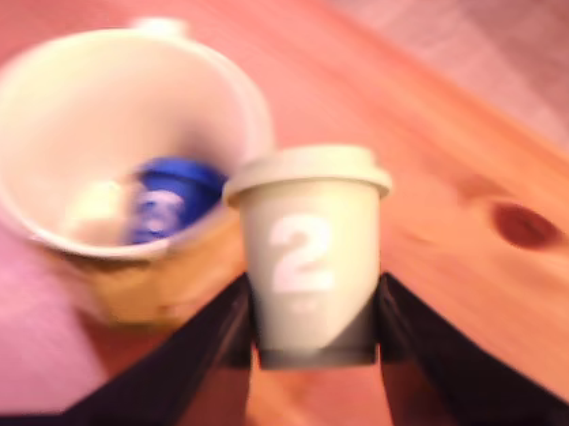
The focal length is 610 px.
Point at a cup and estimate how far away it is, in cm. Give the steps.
Position in the image: (308, 200)
Edges: (305, 147), (317, 365)
Size in the image = √((317 - 305)² + (365 - 147)²) = 218 px
True size ≈ 4.0 cm
Depth = focal length × true size / size in the image = 610 × 4.0 / 218 = 11.2 cm
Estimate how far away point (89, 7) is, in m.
0.31
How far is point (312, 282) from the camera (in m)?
0.11
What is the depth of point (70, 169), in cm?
21.9
